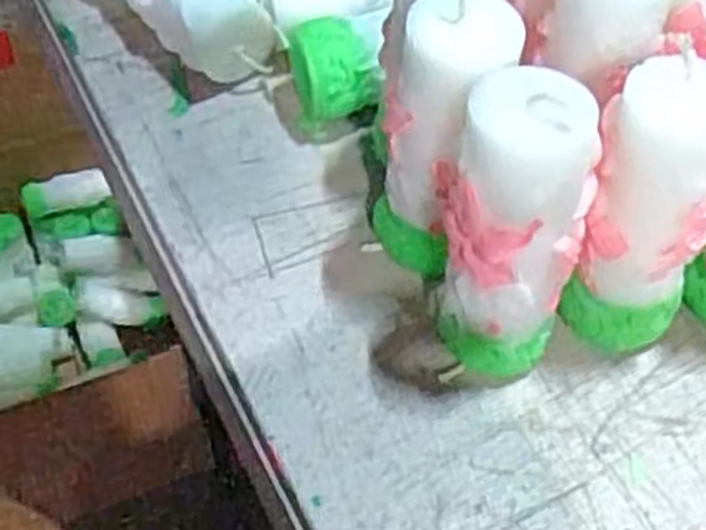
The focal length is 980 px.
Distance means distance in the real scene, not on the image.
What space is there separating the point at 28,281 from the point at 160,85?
0.865m

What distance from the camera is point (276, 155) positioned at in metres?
0.402

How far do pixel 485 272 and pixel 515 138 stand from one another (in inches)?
2.03

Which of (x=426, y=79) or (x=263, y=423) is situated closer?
(x=426, y=79)

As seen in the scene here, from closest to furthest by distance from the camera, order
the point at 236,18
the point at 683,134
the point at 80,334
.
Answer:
the point at 683,134
the point at 236,18
the point at 80,334

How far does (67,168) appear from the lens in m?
1.232

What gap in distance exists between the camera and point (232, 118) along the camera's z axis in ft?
1.375

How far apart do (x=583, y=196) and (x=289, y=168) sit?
146mm

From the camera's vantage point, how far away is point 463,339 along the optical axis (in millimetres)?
329

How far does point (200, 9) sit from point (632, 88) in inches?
7.99

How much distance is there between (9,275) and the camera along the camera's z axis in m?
1.236

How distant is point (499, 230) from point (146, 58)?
8.88 inches

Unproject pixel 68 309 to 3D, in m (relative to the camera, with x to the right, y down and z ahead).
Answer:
(-0.346, 0.053, 1.222)

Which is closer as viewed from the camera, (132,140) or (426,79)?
(426,79)

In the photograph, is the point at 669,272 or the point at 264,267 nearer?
the point at 669,272

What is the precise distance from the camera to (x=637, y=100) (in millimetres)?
284

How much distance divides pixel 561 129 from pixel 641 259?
2.58 inches

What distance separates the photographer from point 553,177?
0.266m

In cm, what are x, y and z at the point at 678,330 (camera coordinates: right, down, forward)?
(11.7, 2.4, 34.8)

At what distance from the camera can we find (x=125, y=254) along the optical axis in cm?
124.8

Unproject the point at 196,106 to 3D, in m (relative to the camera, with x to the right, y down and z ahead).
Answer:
(-0.068, -0.069, 0.425)

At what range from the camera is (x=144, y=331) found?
1.224m

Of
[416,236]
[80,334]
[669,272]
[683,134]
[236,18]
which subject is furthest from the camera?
[80,334]
